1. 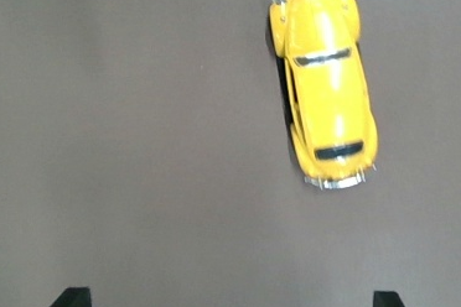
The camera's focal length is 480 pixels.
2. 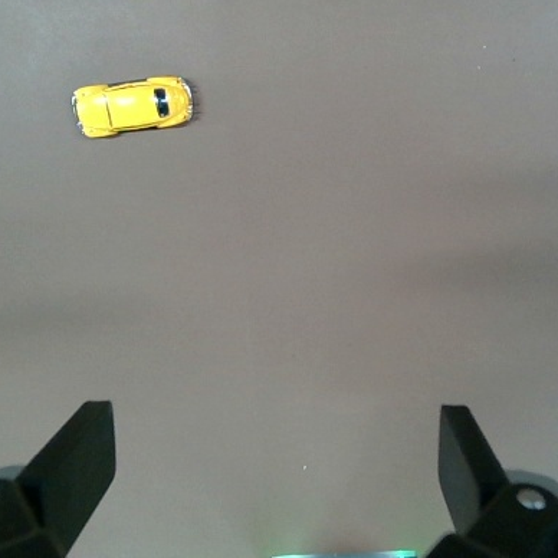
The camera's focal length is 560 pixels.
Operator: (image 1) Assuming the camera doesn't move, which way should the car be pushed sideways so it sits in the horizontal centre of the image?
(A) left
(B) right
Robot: A
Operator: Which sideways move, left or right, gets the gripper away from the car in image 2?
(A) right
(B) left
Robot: A
